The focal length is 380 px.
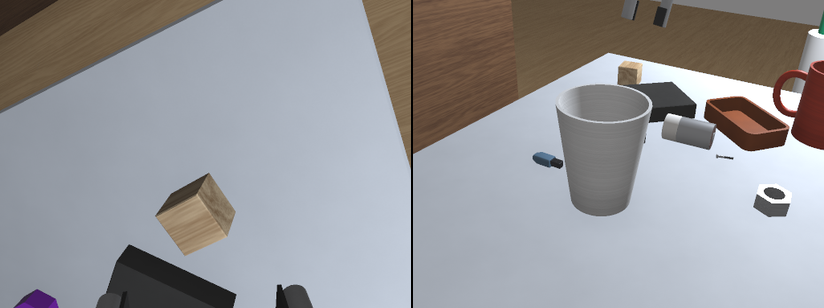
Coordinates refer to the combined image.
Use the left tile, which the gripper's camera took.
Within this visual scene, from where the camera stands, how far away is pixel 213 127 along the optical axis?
0.234 m

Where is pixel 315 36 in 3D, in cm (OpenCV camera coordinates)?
(5.7, -6.2, 20.3)

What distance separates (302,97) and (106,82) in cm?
11.9

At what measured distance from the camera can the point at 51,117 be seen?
0.259 metres

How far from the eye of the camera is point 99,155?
26.1cm

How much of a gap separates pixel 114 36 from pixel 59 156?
0.816 meters

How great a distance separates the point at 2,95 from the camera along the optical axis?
115.9cm

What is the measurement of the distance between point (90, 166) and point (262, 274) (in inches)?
5.63

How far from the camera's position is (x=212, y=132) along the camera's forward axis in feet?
0.772

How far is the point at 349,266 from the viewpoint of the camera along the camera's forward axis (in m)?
0.245

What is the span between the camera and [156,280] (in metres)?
0.259

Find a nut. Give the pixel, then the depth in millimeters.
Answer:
(39, 307), 310 millimeters

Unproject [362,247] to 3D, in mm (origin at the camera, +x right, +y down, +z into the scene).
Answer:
(100, 59, 238)

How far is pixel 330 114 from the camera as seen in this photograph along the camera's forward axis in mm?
215

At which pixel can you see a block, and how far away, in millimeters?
(197,215), 221 millimeters

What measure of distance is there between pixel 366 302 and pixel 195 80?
7.28 inches
